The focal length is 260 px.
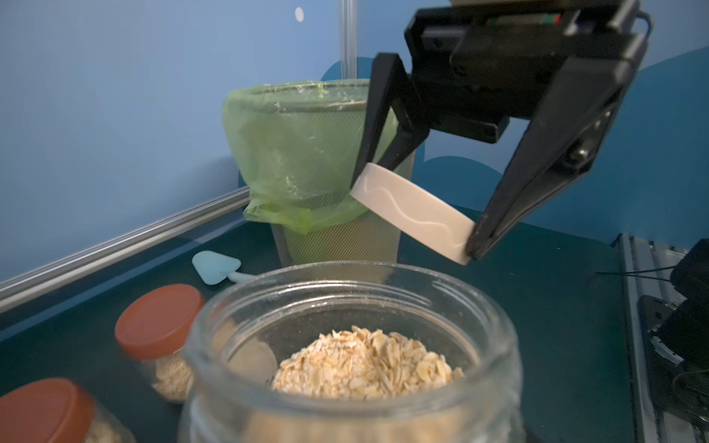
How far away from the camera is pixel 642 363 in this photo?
0.327 meters

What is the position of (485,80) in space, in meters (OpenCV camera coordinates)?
(0.073, -0.072, 0.149)

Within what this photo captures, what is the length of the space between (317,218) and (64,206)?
1.331ft

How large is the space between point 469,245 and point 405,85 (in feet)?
0.354

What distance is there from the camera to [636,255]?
50.4 cm

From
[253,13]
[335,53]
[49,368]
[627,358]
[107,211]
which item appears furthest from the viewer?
[335,53]

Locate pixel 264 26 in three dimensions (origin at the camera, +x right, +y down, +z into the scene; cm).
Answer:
(-18.8, -37.7, 55.1)

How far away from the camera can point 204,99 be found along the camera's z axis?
1.639ft

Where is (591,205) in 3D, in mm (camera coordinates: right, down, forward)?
(506, -31, 564)

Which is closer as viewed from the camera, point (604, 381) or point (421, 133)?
point (421, 133)

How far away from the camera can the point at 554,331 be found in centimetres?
36.9

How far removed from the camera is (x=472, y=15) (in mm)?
143

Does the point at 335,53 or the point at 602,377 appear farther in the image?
the point at 335,53

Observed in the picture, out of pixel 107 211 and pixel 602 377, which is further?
pixel 107 211

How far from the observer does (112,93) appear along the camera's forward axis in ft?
1.284

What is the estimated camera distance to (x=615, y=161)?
1.708 feet

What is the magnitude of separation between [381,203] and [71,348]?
472 mm

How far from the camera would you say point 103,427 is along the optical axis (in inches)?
7.79

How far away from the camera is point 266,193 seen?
0.303m

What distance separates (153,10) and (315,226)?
0.428m

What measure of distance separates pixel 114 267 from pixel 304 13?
2.071 ft

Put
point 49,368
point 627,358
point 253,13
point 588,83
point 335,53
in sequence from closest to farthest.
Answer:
point 588,83 < point 49,368 < point 627,358 < point 253,13 < point 335,53

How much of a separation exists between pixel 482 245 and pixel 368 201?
0.196 ft
